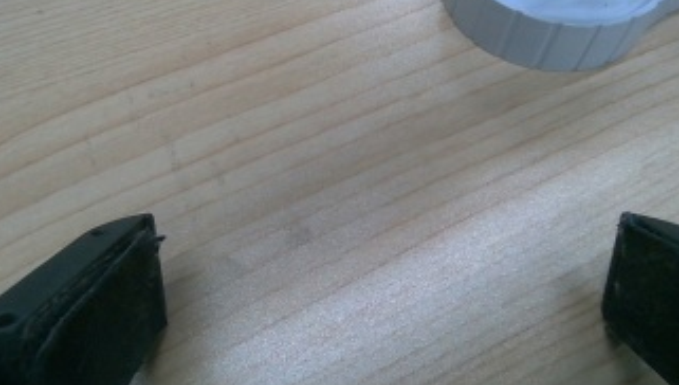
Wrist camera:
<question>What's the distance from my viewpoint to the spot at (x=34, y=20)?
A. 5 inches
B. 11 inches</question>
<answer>A. 5 inches</answer>
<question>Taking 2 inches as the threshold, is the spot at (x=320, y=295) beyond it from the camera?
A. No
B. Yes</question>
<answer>B. Yes</answer>
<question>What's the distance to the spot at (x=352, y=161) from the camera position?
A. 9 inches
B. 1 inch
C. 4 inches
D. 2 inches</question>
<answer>C. 4 inches</answer>
